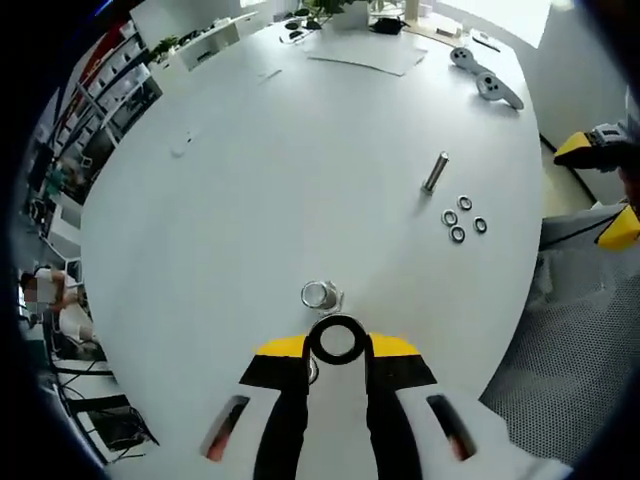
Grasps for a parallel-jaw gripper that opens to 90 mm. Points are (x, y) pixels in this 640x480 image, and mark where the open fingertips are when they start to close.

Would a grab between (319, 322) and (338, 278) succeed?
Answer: Yes

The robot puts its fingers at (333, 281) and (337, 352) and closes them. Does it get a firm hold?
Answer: No

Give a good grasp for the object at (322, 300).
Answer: [[313, 320], [330, 273]]

